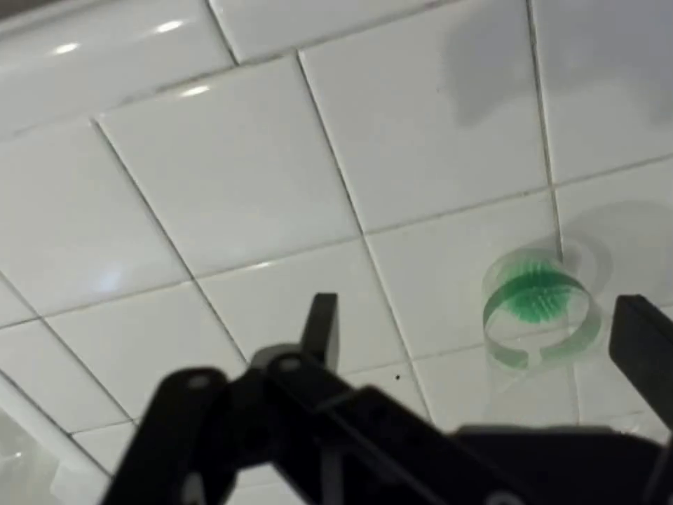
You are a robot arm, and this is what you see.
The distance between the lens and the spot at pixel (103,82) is 266 millimeters.
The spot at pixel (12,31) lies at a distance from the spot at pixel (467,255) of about 263 millimeters.
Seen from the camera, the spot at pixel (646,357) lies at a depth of 133 millimeters.
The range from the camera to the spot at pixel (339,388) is 107 millimeters.
